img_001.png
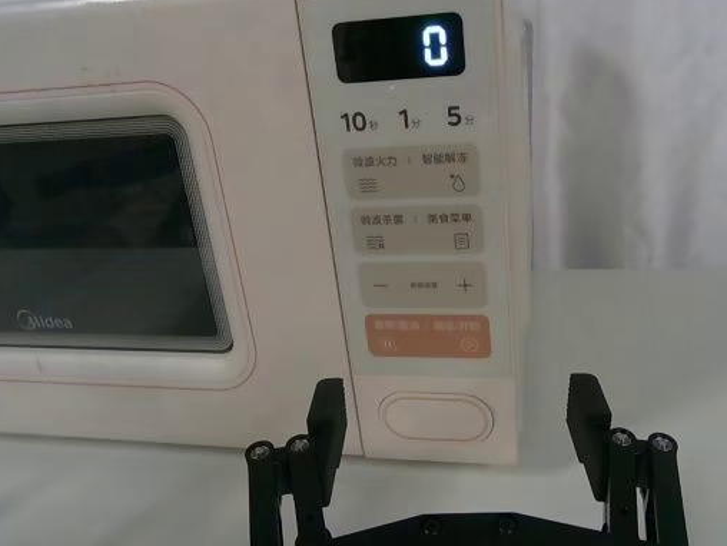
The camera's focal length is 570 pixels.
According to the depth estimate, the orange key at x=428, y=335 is 26.1cm from the camera.
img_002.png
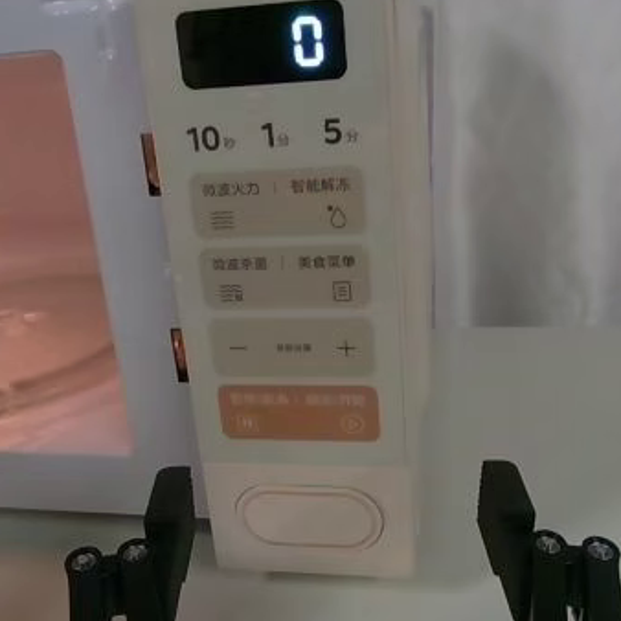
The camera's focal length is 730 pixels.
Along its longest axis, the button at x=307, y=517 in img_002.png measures 5.5cm.
